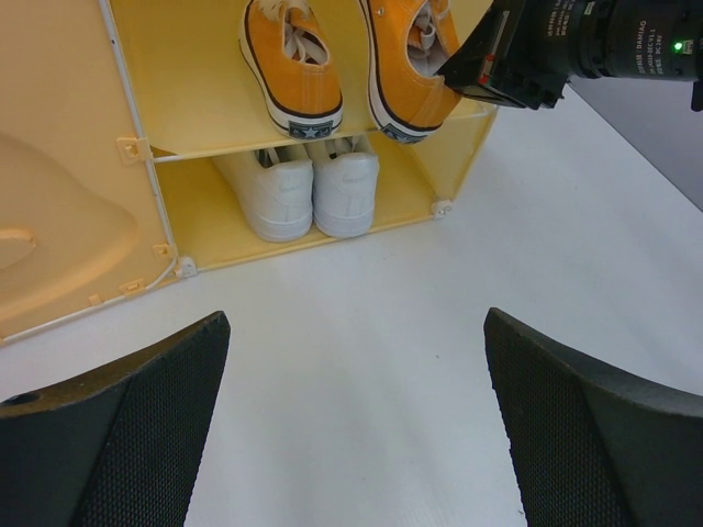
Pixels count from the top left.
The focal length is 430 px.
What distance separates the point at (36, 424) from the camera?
Roughly 2.4 inches
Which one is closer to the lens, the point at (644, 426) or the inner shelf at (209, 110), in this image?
The point at (644, 426)
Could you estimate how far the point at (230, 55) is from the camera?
Roughly 17.3 inches
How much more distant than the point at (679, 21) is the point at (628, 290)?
Roughly 13.6 inches
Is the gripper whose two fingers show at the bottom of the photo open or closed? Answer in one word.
Open
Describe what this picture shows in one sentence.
A robot's wrist camera looks at a yellow-orange shoe cabinet with its door open, holding a pair of orange sneakers above a pair of white shoes, while another black robot arm reaches to one of the orange sneakers.
